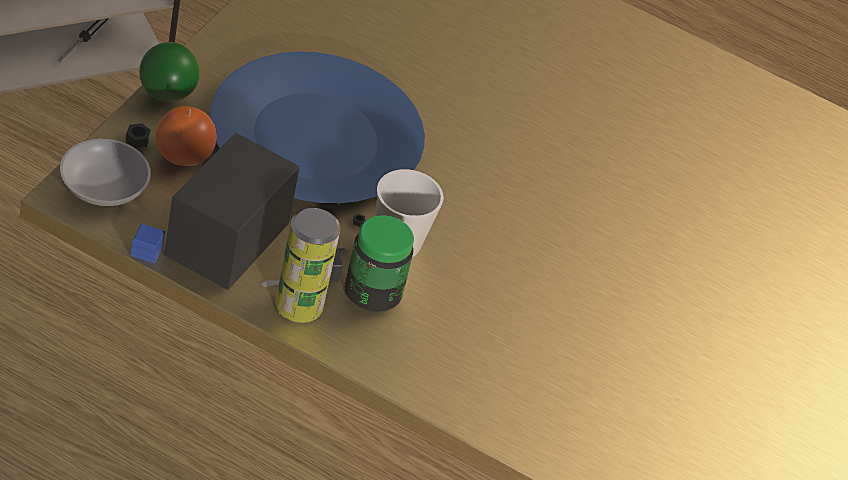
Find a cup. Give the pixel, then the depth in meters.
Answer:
(410, 201), 2.660 meters

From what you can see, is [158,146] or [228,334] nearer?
[158,146]

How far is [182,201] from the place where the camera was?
2521mm

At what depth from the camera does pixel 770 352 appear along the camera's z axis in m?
2.652

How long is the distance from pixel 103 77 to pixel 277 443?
0.828 metres

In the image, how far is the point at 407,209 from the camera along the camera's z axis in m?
2.667

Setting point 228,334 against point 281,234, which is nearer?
point 281,234

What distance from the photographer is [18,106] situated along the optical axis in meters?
3.932

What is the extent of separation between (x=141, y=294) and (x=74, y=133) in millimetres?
370

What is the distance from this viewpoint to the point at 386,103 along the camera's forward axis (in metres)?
2.805

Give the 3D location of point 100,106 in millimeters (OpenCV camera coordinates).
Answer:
(-548, -226, 3967)

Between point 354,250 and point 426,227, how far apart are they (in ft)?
0.350

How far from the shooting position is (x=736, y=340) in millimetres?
2655

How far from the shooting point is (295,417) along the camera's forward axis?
357.5cm

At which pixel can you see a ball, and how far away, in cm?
(169, 72), 270.9 cm

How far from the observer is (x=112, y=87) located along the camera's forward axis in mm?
4004

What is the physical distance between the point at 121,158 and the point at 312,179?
0.724 ft

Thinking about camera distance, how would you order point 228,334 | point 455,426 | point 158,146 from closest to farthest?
point 455,426 → point 158,146 → point 228,334

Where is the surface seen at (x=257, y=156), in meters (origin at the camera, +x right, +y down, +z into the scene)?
(-0.184, -0.092, 2.589)
